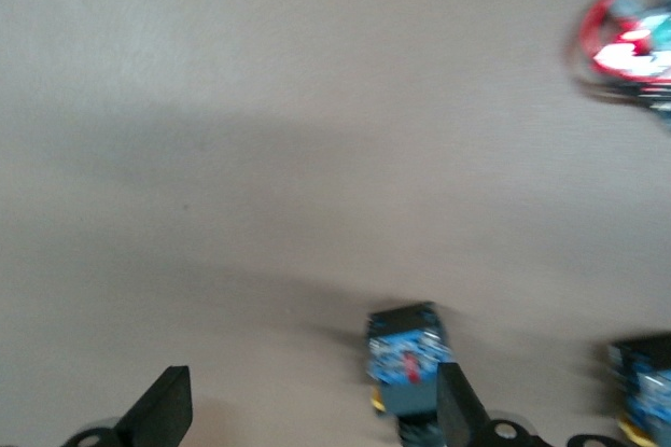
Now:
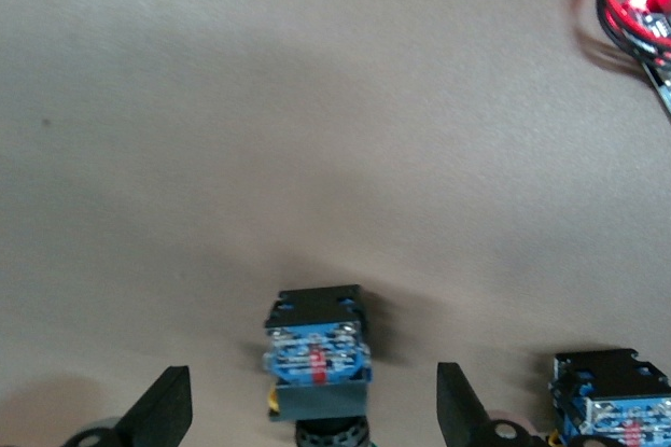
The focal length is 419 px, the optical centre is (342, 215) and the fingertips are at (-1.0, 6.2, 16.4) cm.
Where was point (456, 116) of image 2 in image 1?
[489, 158]
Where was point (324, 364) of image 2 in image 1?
[416, 366]
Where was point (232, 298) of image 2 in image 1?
[334, 322]
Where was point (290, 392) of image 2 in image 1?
[390, 392]
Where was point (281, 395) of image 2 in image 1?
[384, 396]
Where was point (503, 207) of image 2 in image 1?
[543, 223]
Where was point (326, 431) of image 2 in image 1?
[422, 421]
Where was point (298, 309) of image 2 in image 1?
[388, 325]
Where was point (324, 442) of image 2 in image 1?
[422, 430]
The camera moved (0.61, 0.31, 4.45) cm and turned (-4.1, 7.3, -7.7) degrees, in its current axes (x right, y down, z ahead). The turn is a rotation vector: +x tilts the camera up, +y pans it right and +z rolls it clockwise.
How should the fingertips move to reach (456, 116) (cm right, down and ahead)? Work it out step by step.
Match in image 1: (489, 158)
Lens distortion: small
With the camera's turn undone = (489, 158) rotated by (4.1, -7.3, 7.7) degrees = (441, 146)
Parallax in y = 146 - 116 = 30 px
Pixels from centre = 146 - 215 = -69 px
Depth = (focal length · move down - pixels from centre · move ahead) / parallax = (419 · 0.31 - (-69) · 4.45) / 30 = (129.89 - (-307.05)) / 30 = 436.94 / 30 = 14.6 cm
Right of the camera = (x - centre x) · depth / focal length = (456 - 342) · 14.6 / 419 = 4.0 cm
Down from the camera = (y - centre y) · depth / focal length = (116 - 215) · 14.6 / 419 = -3.4 cm
From the fingertips = (right, down, depth) - fingertips = (4.0, -3.4, 14.6) - (-1.0, 6.2, 16.4) = (5.0, -9.6, -1.8) cm
Between the fingers? no
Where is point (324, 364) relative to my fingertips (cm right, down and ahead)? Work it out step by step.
Match in image 1: (416, 366)
Lens distortion: small
With the camera's turn undone = (416, 366) rotated by (4.1, -7.3, 7.7) degrees = (343, 336)
Parallax in y = 336 - 364 = -28 px
Pixels from centre = 336 - 215 = 121 px
Depth = (focal length · move down - pixels from centre · move ahead) / parallax = (419 · 0.31 - 121 · 4.45) / (-28) = (129.89 - 538.45) / (-28) = -408.56 / (-28) = 14.6 cm
Right of the camera = (x - centre x) · depth / focal length = (324 - 342) · 14.6 / 419 = -0.6 cm
Down from the camera = (y - centre y) · depth / focal length = (364 - 215) · 14.6 / 419 = 5.2 cm
From the fingertips = (right, down, depth) - fingertips = (-0.6, 5.2, 14.6) - (-1.0, 6.2, 16.4) = (0.4, -1.0, -1.8) cm
Between the fingers? maybe
